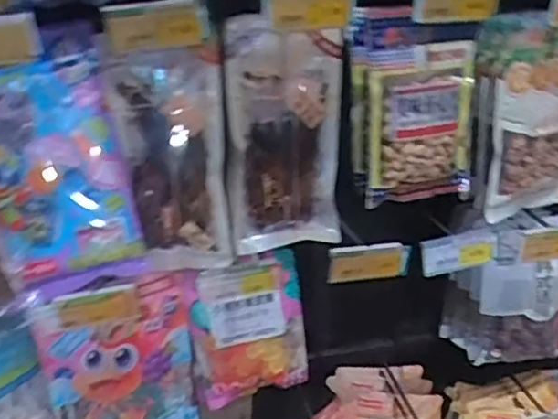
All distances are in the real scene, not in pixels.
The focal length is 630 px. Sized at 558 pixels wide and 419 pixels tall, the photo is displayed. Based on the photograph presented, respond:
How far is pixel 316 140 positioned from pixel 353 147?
0.225 feet

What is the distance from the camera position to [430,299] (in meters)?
1.116

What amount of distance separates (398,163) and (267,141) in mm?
161

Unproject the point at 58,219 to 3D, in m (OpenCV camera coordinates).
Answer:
(-0.243, 0.010, 0.713)

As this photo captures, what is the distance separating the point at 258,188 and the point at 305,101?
0.122 m

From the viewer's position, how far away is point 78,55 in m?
0.713

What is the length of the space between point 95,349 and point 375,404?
44.5 cm

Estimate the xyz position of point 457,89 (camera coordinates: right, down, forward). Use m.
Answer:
(0.220, -0.149, 0.771)

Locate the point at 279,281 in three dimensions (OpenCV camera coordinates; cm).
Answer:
(0.1, 8.1, 71.7)

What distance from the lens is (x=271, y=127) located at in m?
0.756

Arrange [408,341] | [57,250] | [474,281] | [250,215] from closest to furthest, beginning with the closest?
1. [57,250]
2. [250,215]
3. [474,281]
4. [408,341]

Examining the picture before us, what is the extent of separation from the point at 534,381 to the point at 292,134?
1.880 ft

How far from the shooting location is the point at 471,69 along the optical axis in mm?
776

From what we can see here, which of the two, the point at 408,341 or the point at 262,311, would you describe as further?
the point at 408,341

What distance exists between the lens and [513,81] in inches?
28.02

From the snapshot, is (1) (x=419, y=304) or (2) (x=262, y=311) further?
(1) (x=419, y=304)

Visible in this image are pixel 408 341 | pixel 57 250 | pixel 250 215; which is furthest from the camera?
pixel 408 341

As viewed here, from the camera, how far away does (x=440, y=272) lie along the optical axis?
74.1 cm

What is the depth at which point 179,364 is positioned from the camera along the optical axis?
829 mm

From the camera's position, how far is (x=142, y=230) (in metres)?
0.739

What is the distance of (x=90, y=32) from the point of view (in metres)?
0.698

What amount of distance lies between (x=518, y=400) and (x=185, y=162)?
61.6cm

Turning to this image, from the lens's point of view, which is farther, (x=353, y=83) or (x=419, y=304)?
(x=419, y=304)
